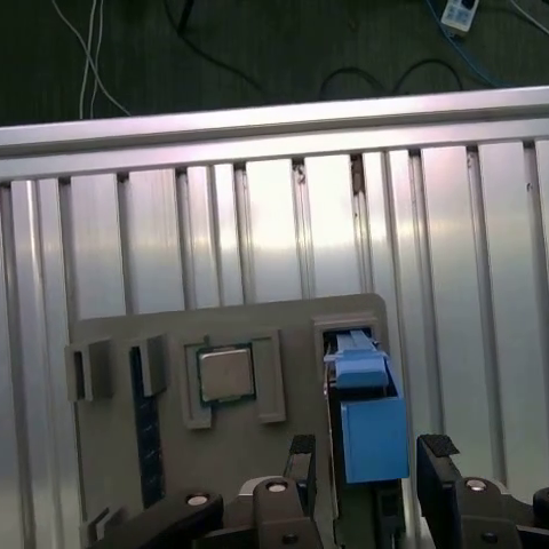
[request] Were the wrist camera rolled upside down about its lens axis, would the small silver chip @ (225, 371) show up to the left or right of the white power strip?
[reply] Right
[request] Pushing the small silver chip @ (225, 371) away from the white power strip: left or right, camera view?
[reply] Left
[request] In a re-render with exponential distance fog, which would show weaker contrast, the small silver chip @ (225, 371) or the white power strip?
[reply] The white power strip
